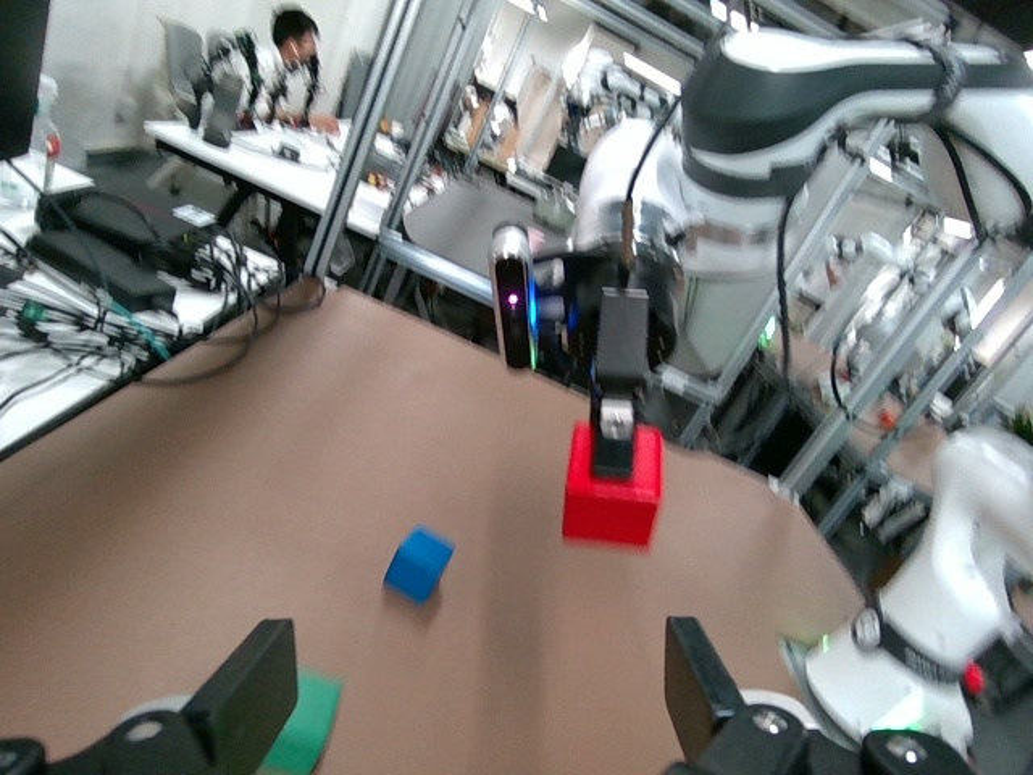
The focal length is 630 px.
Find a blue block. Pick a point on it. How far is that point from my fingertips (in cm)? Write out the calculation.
Where the fingertips would meet: at (482, 631), depth ≈ 16.4 cm
Blue block: at (417, 565), depth ≈ 63.9 cm
Forward = object depth - fingertip depth = 63.9 - 16.4 = 47.5 cm
Right of the fingertips ≈ -9.6 cm
Down from the fingertips ≈ 11.3 cm
Straight-line distance = √(forward² + right² + down²) = √(47.5² + (-9.6)² + 11.3²) = 49.8 cm
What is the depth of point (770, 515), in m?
1.298
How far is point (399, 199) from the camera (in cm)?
184.4
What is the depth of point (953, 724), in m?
0.760
